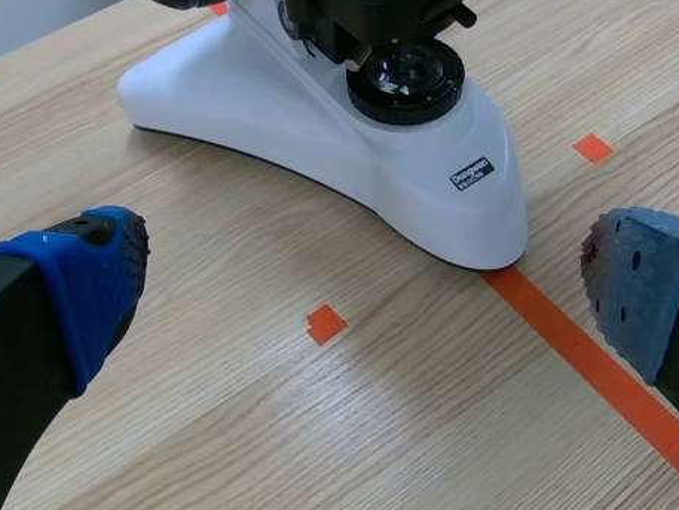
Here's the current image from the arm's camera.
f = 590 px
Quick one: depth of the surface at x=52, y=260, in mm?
88 millimeters
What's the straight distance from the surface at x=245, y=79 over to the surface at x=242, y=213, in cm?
8.5 centimeters
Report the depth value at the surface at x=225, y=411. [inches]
12.2 inches
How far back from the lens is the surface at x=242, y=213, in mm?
382 millimeters
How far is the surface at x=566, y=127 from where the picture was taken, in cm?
40.2 centimeters
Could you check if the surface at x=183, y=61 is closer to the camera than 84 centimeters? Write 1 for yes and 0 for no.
1
